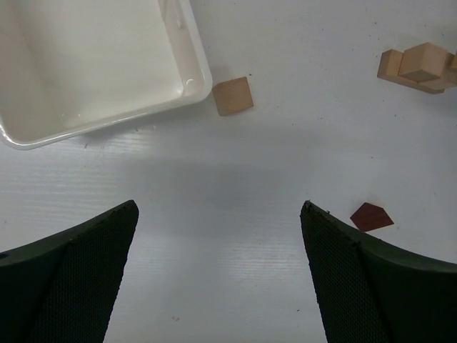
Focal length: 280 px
In which direction, rightward or leftward from the camera, would a sideways sweep of the maroon block @ (370, 216) bring it into contact with the loose cube @ (233, 96)?
A. leftward
B. rightward
A. leftward
If the picture were gradually cropped from its left side, which of the loose cube @ (233, 96) or the maroon block @ (370, 216) would survive longer?
A. the maroon block
B. the loose cube
A. the maroon block
